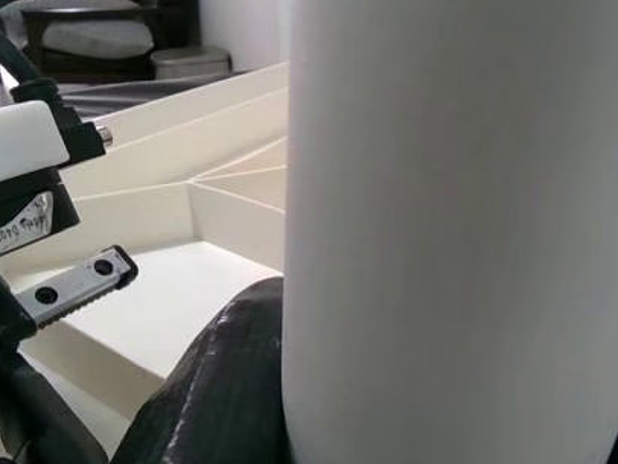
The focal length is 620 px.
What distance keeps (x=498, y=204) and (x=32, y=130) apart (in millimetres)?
117

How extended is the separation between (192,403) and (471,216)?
0.032m

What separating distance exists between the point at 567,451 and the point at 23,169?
0.126 meters

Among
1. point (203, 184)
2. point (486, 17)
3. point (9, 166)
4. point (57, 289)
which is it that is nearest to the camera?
point (486, 17)

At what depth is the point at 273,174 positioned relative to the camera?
1.243ft

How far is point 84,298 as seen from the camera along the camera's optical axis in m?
0.188

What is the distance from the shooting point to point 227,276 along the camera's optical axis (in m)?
0.338

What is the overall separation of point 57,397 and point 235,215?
0.191 metres

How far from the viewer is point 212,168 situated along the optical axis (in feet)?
1.475

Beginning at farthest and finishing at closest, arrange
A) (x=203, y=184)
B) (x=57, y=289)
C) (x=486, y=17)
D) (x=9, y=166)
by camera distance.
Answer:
(x=203, y=184)
(x=57, y=289)
(x=9, y=166)
(x=486, y=17)

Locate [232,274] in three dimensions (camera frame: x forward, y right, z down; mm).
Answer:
(340, -41, 23)

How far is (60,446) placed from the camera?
0.538ft

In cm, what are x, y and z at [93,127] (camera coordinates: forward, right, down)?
(15.7, -5.3, -2.6)

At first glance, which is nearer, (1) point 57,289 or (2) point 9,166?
(2) point 9,166

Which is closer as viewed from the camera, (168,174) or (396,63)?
(396,63)

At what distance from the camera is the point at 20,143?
138 millimetres

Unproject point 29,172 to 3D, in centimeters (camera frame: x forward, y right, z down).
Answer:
(14.1, -6.1, -1.3)

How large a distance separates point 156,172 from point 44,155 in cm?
28.3

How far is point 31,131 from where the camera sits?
140 millimetres

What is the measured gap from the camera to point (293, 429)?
60 millimetres

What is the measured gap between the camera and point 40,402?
16.9 cm

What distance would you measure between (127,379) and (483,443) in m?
0.210

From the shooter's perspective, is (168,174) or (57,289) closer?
(57,289)
